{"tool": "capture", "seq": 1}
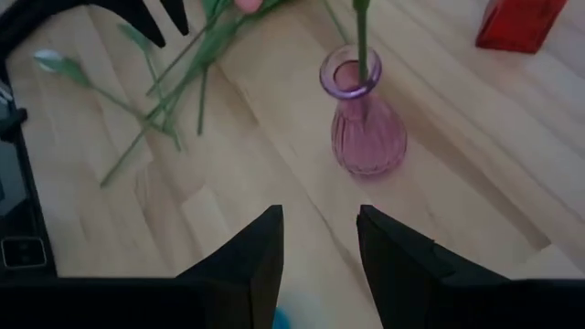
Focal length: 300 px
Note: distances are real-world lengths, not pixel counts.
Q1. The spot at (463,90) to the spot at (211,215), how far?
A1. ~282 millimeters

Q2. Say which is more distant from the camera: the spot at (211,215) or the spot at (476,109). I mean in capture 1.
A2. the spot at (211,215)

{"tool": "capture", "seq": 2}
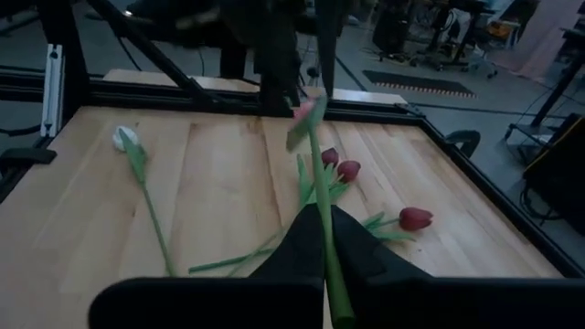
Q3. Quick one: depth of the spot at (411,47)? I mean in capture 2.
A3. ~4382 millimeters

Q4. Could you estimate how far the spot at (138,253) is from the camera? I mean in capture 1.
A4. ~343 millimeters

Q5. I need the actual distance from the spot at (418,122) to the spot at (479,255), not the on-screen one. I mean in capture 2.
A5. ~374 millimeters

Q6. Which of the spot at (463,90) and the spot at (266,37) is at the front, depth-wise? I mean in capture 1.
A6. the spot at (463,90)

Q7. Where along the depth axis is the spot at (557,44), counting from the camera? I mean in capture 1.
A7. ~257 millimeters

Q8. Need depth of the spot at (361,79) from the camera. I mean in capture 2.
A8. ~3258 millimeters

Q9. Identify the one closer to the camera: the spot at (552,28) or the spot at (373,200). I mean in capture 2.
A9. the spot at (373,200)

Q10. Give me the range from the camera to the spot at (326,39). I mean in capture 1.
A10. ~336 millimeters

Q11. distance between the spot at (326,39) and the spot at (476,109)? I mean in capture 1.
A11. ~173 millimeters

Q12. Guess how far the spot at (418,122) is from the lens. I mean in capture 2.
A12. ~702 millimeters

